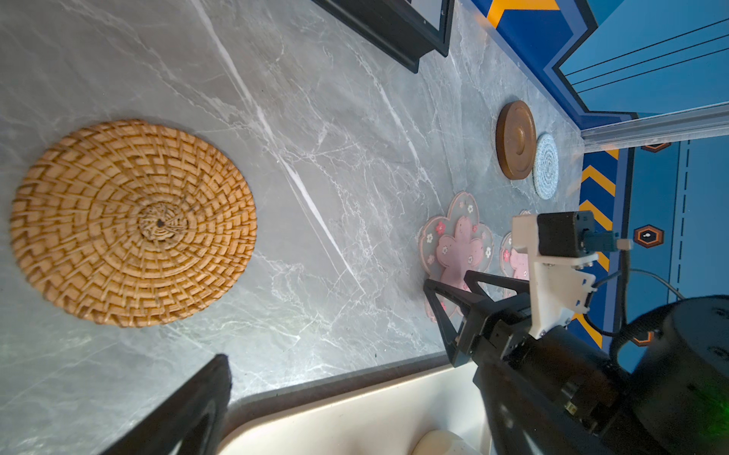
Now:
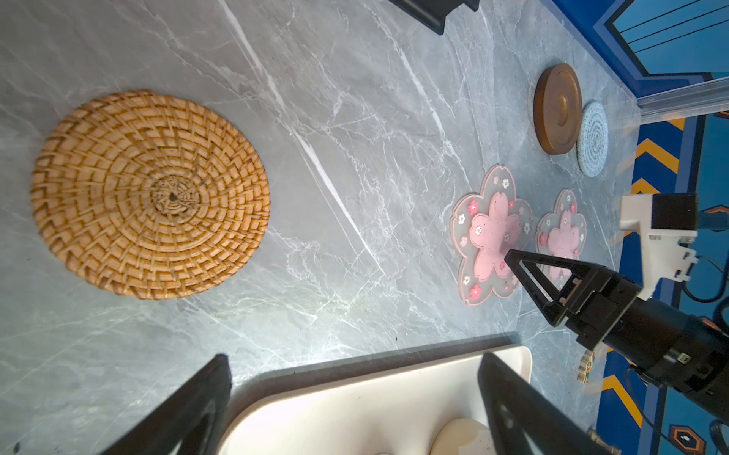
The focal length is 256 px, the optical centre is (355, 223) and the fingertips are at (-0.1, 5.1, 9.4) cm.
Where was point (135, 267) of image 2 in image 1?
[118, 295]
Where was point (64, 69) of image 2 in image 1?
[52, 97]
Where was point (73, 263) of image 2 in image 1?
[52, 293]
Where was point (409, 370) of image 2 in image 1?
[387, 385]
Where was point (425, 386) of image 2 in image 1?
[403, 400]
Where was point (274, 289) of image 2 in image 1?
[259, 311]
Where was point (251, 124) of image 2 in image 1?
[240, 152]
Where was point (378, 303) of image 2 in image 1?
[359, 321]
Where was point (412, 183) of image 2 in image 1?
[390, 206]
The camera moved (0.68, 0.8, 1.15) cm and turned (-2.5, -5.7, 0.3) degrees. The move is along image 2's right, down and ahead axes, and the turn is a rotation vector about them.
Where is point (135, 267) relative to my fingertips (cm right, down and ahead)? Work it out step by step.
Match in image 1: (118, 295)
Lens distortion: small
Without the rotation = (118, 295) rotated by (2.5, 5.7, -0.3) degrees = (164, 279)
Shift in x = 164 − 135 = 29 px
Pixels from centre = 164 − 355 = -191 px
Depth = (focal length × move right − pixels from centre × move ahead) ÷ shift = (256 × 0.68 − (-191) × 1.15) ÷ 29 = (174.08 − (-219.65)) ÷ 29 = 393.73 ÷ 29 = 13.6 cm
Right of the camera = (x − centre x) × depth ÷ focal length = (135 − 355) × 13.6 ÷ 256 = -11.7 cm
Down from the camera = (y − centre y) × depth ÷ focal length = (267 − 223) × 13.6 ÷ 256 = 2.3 cm
Offset = (right, down, depth) − fingertips = (-11.7, 2.3, 13.6) − (-0.1, 5.1, 9.4) = (-11.6, -2.8, 4.2) cm
Would the fingertips close on that exact spot? no
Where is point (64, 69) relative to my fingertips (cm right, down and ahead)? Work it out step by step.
Match in image 1: (52, 97)
Lens distortion: small
Without the rotation = (52, 97) rotated by (2.5, 5.7, -0.3) degrees = (101, 98)
Shift in x = 101 − 64 = 37 px
Pixels from centre = 101 − 355 = -254 px
Depth = (focal length × move right − pixels from centre × move ahead) ÷ shift = (256 × 0.68 − (-254) × 1.15) ÷ 37 = (174.08 − (-292.1)) ÷ 37 = 466.18 ÷ 37 = 12.6 cm
Right of the camera ≈ -14.4 cm
Down from the camera ≈ -7.1 cm
Offset = (right, down, depth) − fingertips = (-14.4, -7.1, 12.6) − (-0.1, 5.1, 9.4) = (-14.3, -12.2, 3.2) cm
Would the fingertips close on that exact spot? no
